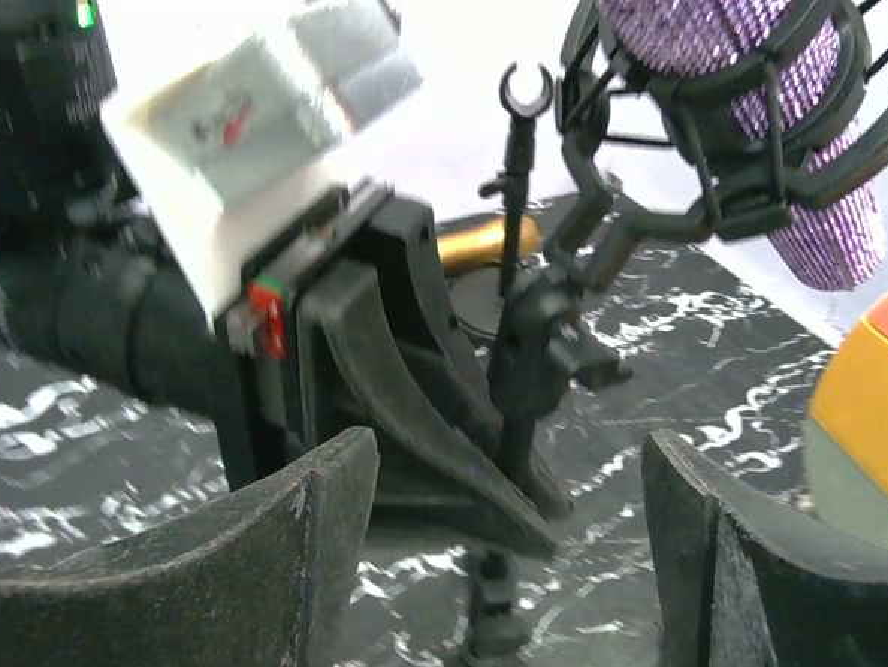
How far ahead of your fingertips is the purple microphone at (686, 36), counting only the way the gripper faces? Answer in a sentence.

The remaining forward travel before the fingers are even with the purple microphone at (686, 36) is 55 millimeters.

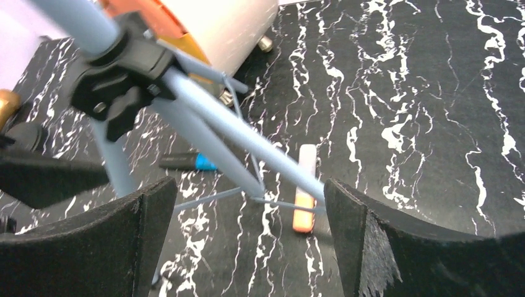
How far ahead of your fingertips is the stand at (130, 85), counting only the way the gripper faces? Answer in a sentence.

The remaining forward travel before the fingers are even with the stand at (130, 85) is 19 millimeters.

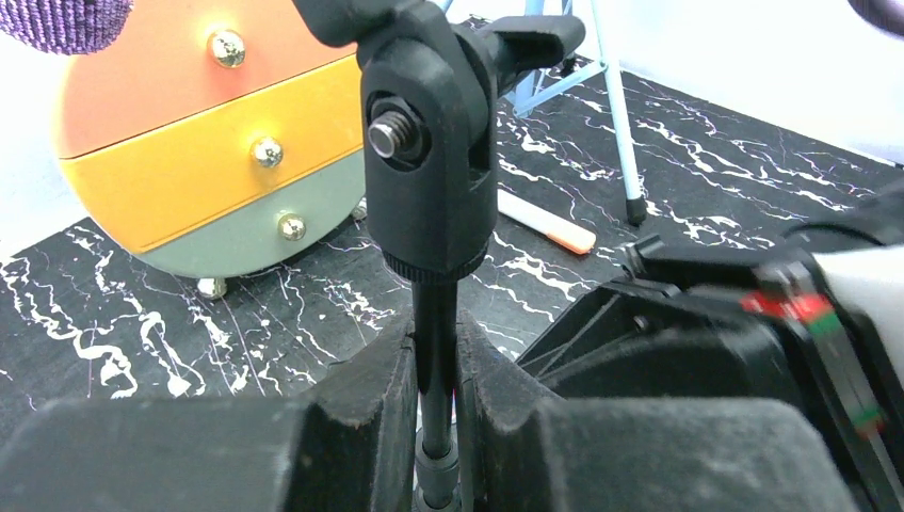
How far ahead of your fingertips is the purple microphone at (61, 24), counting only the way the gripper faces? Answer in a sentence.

The remaining forward travel before the fingers are even with the purple microphone at (61, 24) is 52 millimeters.

